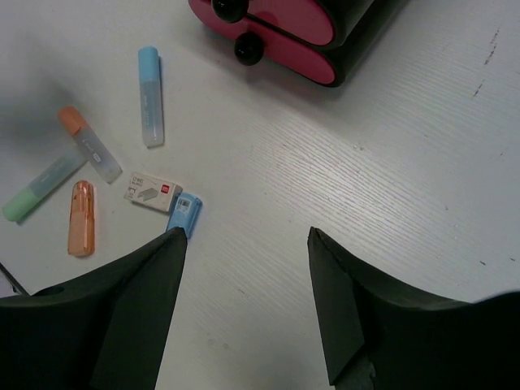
Test item: indicate whether the eraser at pixel (149, 191) is located left or right of the gripper. left
remaining gripper advance to the eraser at pixel (149, 191) in centimetres? Just the number. 13.3
